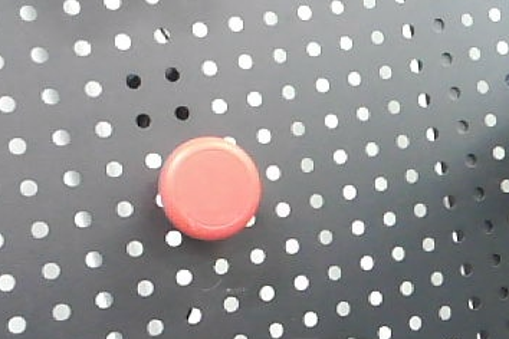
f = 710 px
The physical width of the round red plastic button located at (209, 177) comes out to 3.8 centimetres.
